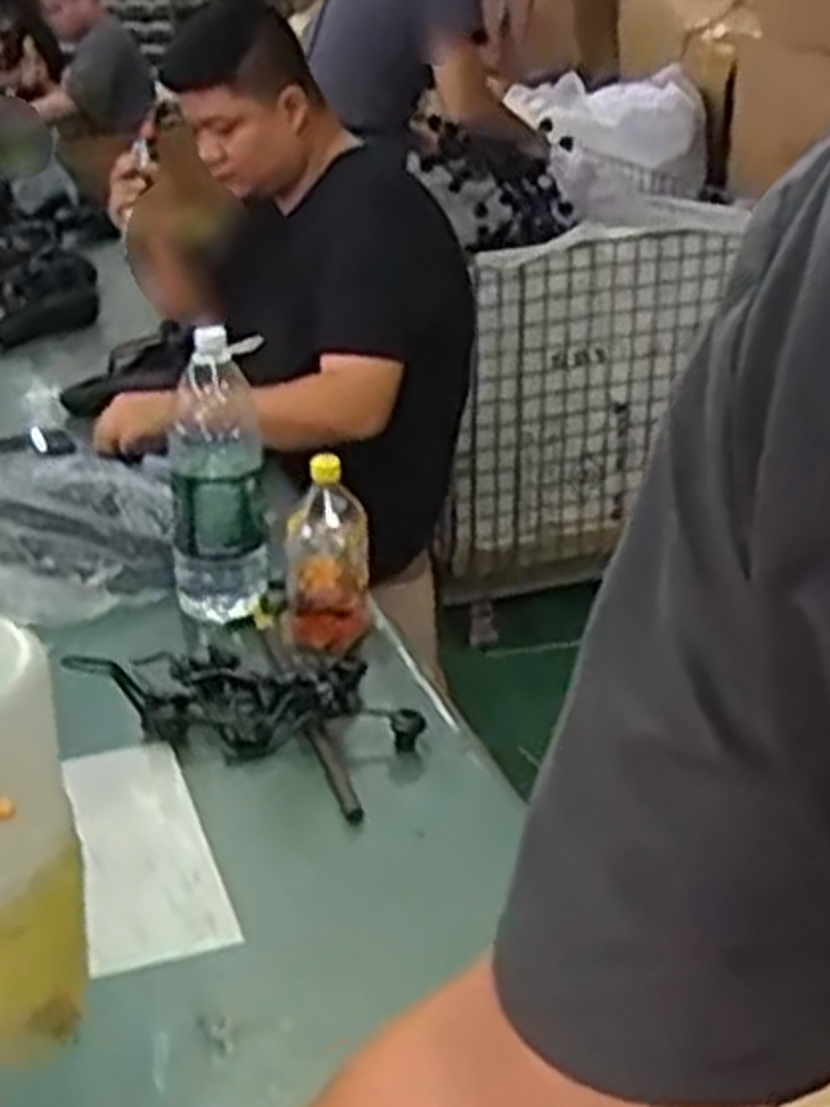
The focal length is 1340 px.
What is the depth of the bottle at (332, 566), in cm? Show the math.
Edge pixels: (325, 453), (328, 656)
True size: about 21.4 cm
Size in pixels = sqrt((328 - 325)^2 + (656 - 453)^2) = 203 px
Depth = focal length * true size / size in pixels = 1340 * 21.4 / 203 = 141.3 cm
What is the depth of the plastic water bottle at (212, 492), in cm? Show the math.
Edge pixels: (210, 323), (225, 626)
True size: about 33.1 cm
Size in pixels = sqrt((225 - 210)^2 + (626 - 323)^2) = 303 px
Depth = focal length * true size / size in pixels = 1340 * 33.1 / 303 = 146.4 cm
